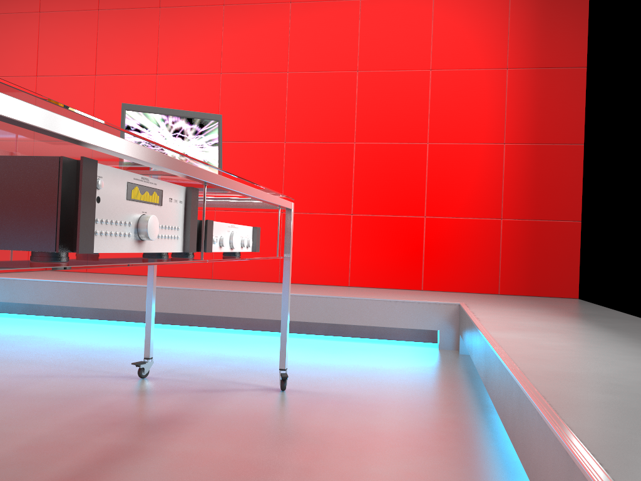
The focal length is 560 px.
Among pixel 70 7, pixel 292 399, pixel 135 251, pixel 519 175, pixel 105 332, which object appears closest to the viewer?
pixel 135 251

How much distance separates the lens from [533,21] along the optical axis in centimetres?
366

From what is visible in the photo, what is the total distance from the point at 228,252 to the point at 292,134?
94.6 inches

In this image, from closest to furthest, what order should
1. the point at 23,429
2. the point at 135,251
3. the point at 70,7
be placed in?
the point at 135,251, the point at 23,429, the point at 70,7

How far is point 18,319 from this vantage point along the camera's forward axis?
339 centimetres

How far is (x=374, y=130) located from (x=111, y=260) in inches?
119

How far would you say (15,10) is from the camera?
4.35 meters

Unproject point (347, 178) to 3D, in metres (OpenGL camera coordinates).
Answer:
(0.19, 0.43, -3.86)

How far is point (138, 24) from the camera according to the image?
4160 mm

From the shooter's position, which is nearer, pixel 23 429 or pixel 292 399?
pixel 23 429

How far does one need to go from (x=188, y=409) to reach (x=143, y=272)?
258cm

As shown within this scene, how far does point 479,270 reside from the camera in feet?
12.1

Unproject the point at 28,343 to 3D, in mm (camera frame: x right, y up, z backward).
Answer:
(-1399, -493, -2659)

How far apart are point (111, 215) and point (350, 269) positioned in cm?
299

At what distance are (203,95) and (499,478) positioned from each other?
3.45m

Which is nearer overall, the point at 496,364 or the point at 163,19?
the point at 496,364

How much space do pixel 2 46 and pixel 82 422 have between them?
3.92 metres

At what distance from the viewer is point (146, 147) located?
3.26 ft

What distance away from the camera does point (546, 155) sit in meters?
3.63

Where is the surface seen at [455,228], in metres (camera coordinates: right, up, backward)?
(0.91, 0.08, -3.73)

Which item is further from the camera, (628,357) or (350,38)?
(350,38)

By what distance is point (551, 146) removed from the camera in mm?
3627

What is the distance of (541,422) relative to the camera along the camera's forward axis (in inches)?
37.8
